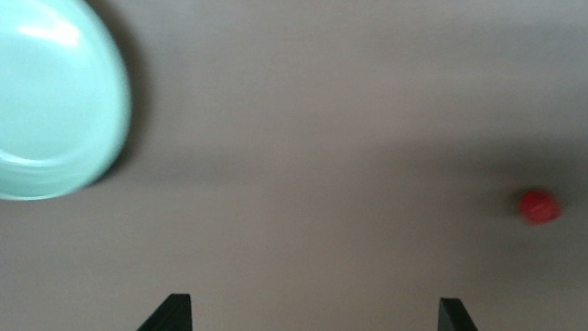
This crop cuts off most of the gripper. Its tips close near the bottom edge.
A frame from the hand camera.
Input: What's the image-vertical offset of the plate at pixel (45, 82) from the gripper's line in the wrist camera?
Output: The plate at pixel (45, 82) is 11.3cm up.
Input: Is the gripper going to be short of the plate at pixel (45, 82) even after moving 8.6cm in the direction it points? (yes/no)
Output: Yes
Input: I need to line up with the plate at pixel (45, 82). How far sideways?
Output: That's 23.8cm left.
